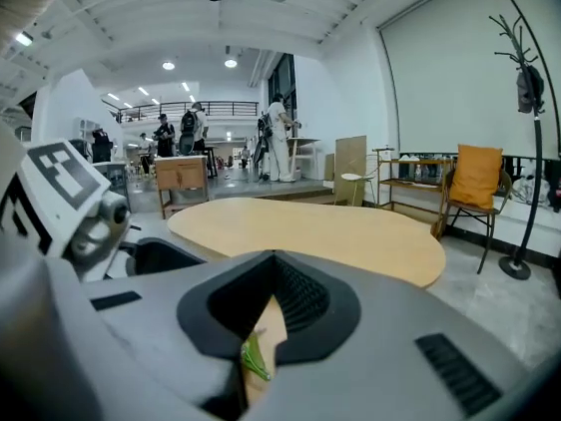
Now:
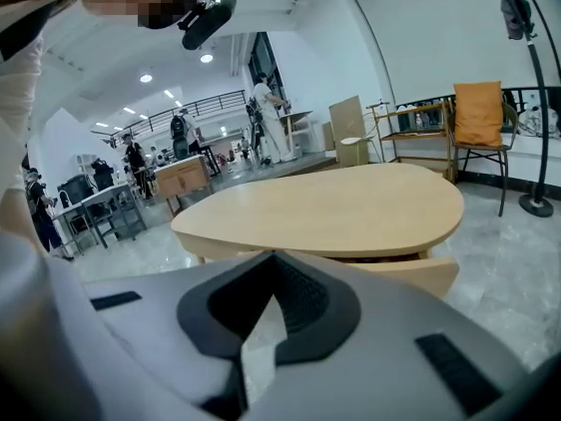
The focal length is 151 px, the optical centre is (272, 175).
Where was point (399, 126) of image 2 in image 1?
[399, 173]
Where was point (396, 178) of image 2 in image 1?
[390, 226]
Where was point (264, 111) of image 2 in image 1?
[274, 128]
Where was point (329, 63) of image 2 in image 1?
[346, 99]
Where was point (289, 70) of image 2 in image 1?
[307, 95]
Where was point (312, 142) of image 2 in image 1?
[313, 169]
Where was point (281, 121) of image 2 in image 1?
[288, 142]
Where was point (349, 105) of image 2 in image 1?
[356, 142]
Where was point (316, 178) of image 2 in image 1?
[316, 209]
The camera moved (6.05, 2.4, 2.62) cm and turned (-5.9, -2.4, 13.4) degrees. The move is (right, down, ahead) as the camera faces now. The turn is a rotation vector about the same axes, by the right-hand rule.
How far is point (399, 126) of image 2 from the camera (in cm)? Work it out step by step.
Match in image 1: (399, 173)
Lens distortion: too large to triangulate
Estimated depth ≈ 145.8 cm
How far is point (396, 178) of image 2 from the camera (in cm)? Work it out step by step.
Match in image 1: (390, 226)
Lens distortion: too large to triangulate
Estimated depth ≈ 40.4 cm
